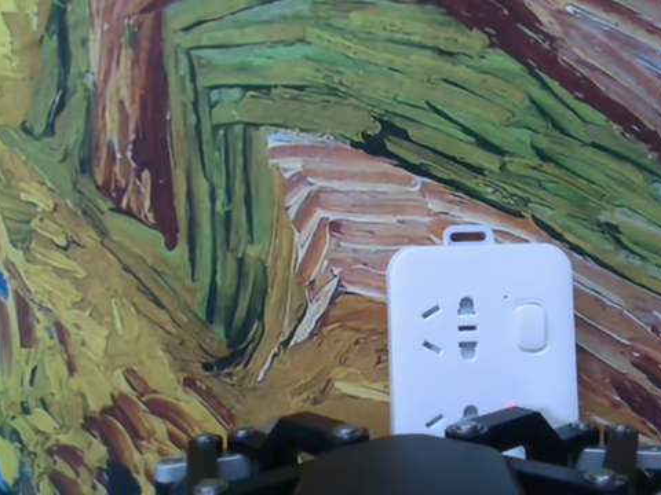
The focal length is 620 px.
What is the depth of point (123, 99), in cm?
25.3
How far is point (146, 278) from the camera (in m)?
0.253
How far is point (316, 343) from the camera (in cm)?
25.9
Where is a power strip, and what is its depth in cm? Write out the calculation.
Position in the image: (482, 311)
Endpoints: (388, 333), (573, 325)
Span in the image = √((573 − 388)² + (333 − 325)²) = 185 px
True span ≈ 7.2 cm
Distance = focal length × true span / span in the image = 620 × 7.2 / 185 = 24.1 cm
